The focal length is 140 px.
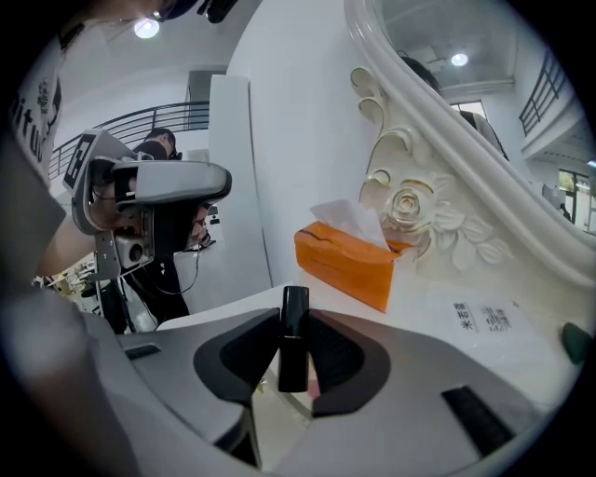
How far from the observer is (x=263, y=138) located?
57.4cm

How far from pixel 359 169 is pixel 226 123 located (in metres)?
0.86

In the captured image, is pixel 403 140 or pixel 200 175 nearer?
pixel 200 175

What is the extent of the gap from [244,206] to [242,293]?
0.60 meters

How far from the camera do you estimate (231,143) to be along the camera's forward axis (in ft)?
2.19

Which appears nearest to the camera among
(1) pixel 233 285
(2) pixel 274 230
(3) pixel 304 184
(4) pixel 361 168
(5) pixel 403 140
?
(5) pixel 403 140

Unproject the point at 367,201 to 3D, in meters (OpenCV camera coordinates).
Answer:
(0.107, -0.056, 0.205)

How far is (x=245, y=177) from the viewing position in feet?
2.47

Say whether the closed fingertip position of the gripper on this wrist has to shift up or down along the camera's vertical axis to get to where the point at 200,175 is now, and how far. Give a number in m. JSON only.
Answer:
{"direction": "up", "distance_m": 0.100}

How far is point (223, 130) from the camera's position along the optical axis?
0.63 meters

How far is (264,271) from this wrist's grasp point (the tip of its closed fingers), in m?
0.90

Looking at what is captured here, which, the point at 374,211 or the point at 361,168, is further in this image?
the point at 361,168

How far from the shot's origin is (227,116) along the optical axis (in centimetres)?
61.7

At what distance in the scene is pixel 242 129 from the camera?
67.2 centimetres

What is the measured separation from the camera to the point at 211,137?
2.009 ft

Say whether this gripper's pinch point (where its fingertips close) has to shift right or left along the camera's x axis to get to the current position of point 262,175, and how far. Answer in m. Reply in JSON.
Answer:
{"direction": "left", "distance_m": 0.184}

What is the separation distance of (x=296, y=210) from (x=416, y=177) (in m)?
0.35

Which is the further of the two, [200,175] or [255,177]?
[255,177]

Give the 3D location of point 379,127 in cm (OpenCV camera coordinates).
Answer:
(11.5, -15.8, 15.4)

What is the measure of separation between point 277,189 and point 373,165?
1.410 feet

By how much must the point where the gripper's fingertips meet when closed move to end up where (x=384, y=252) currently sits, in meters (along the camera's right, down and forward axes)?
(0.101, -0.036, 0.035)

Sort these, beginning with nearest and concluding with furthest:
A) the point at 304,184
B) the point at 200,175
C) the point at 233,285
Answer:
1. the point at 200,175
2. the point at 304,184
3. the point at 233,285

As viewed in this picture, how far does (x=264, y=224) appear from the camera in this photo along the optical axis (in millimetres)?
804

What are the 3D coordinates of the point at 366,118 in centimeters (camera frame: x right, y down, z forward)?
(10.4, -18.4, 16.7)

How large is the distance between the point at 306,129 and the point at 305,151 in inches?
2.24

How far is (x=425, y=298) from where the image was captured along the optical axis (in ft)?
0.50

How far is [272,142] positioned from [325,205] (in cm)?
47.6
